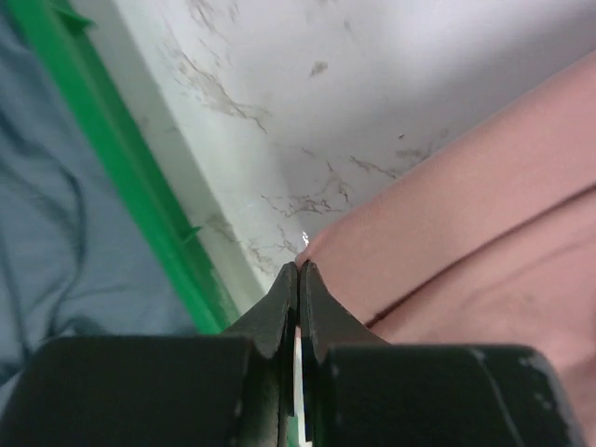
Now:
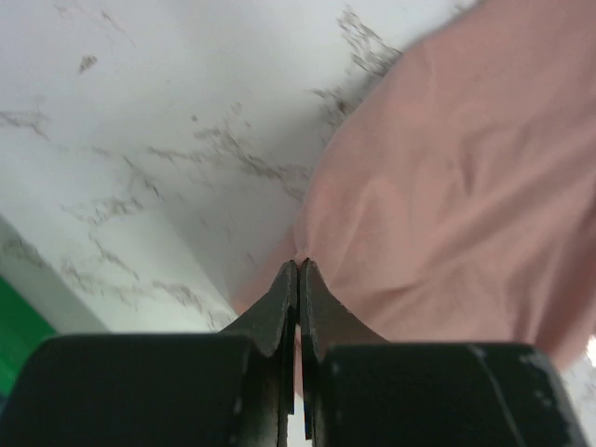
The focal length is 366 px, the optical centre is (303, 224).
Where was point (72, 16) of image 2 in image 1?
[316, 22]
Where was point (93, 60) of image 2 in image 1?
[324, 66]
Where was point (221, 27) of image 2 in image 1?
[452, 50]
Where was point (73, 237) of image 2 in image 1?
[264, 223]
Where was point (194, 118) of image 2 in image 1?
[400, 136]
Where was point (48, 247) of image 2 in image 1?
[242, 227]
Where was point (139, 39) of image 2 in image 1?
[371, 52]
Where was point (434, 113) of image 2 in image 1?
out of view
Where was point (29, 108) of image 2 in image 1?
[257, 103]
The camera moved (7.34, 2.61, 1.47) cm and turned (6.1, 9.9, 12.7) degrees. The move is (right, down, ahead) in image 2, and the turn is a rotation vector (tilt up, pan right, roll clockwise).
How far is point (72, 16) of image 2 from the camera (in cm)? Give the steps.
Match in image 1: (316, 22)
Lens distortion: small
Without the rotation = (316, 22) rotated by (-6.1, -9.9, -12.7) degrees = (214, 76)
Parallax in x = 214 − 72 = 142 px
Pixels from centre = 214 − 303 = -89 px
Depth = (focal length × move right − pixels from centre × move ahead) / parallax = (366 × 7.34 − (-89) × 1.47) / 142 = (2686.44 − (-130.83)) / 142 = 2817.27 / 142 = 19.8 cm
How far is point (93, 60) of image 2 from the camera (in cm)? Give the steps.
Match in image 1: (324, 66)
Lens distortion: small
Without the rotation = (324, 66) rotated by (-6.1, -9.9, -12.7) degrees = (231, 115)
Parallax in x = 231 − 93 = 138 px
Pixels from centre = 231 − 303 = -72 px
Depth = (focal length × move right − pixels from centre × move ahead) / parallax = (366 × 7.34 − (-72) × 1.47) / 138 = (2686.44 − (-105.84)) / 138 = 2792.28 / 138 = 20.2 cm
